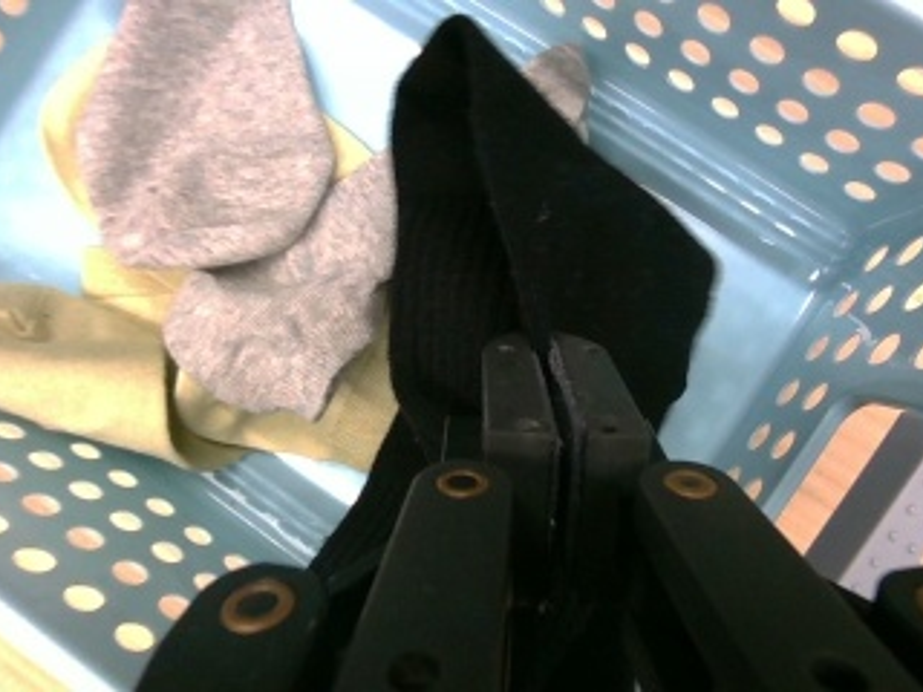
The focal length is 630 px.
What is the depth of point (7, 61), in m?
0.208
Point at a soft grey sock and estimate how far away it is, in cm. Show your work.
Location: (206, 154)
Endpoints: (79, 134), (324, 134)
Size in pixels = 324 - 79 = 245 px
Real size: about 7.0 cm
Depth = focal length * real size / size in pixels = 630 * 7.0 / 245 = 18.0 cm
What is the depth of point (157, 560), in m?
0.169
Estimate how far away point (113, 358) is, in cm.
17.6
